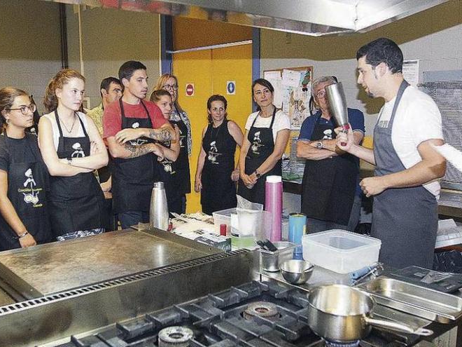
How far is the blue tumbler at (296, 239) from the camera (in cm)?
192.4
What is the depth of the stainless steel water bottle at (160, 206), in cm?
201.8
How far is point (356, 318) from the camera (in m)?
1.10
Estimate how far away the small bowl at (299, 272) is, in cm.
150.2
